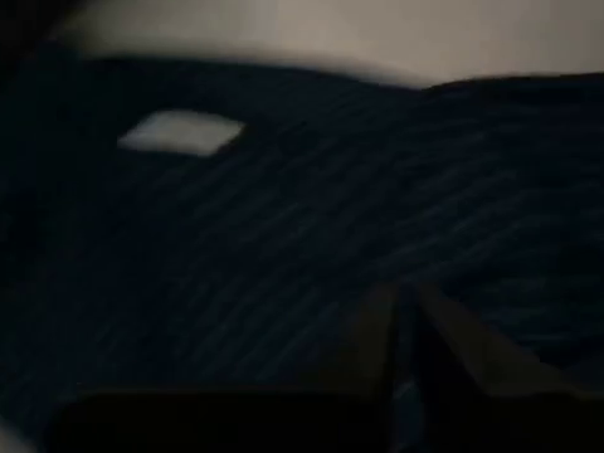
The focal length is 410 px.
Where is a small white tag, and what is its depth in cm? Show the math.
Position in the image: (180, 131)
Endpoints: (179, 151), (183, 111)
Span in the image = √((183 − 179)² + (151 − 111)²) = 40 px
Real span ≈ 3.1 cm
Distance from the camera = focal length × real span ÷ span in the image = 410 × 3.1 ÷ 40 = 31.8 cm
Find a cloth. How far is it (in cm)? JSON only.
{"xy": [164, 269], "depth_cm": 30.0}
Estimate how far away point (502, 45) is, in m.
0.259
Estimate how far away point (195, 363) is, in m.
0.286
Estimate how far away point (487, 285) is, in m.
0.247
